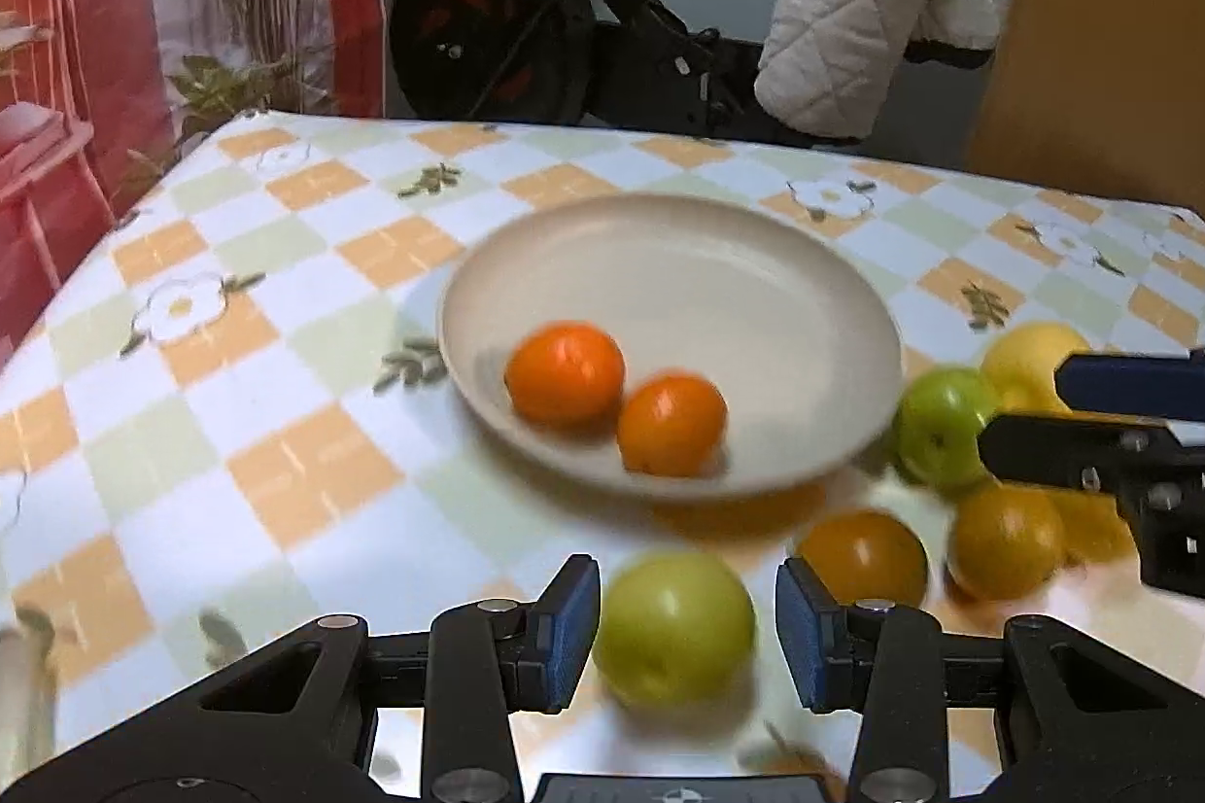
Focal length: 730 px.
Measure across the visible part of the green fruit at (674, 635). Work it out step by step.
True span ≈ 4.3 cm
Edge pixels: (674, 552), (674, 710)
Apparent span = 710 − 552 = 158 px
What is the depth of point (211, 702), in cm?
6.8
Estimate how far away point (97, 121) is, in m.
0.59
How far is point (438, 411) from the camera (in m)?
0.28
